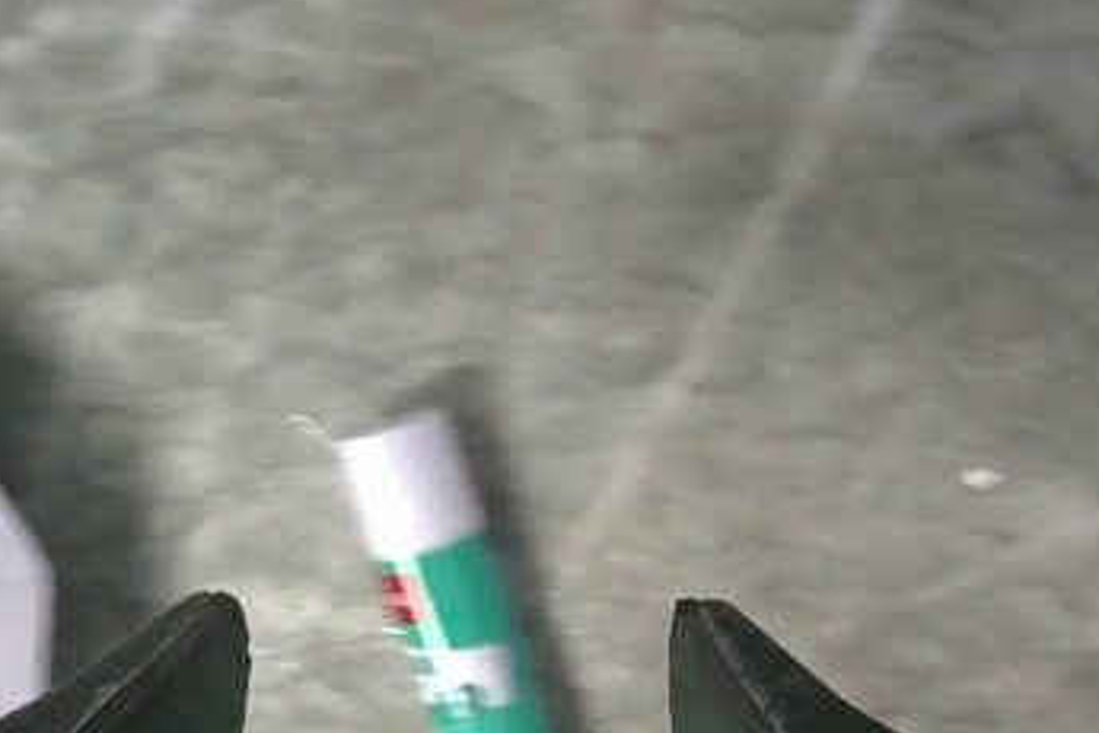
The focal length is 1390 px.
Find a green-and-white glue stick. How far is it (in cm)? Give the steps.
Position in the image: (402, 460)
Edge pixels: (411, 663), (518, 629)
Span in pixels = √((518 − 411)² + (663 − 629)²) = 112 px
Physical span ≈ 1.9 cm
Distance = focal length × physical span ÷ span in pixels = 1390 × 1.9 ÷ 112 = 23.6 cm
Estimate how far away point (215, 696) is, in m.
0.135
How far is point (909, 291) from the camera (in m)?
0.213
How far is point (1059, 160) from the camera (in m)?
0.202
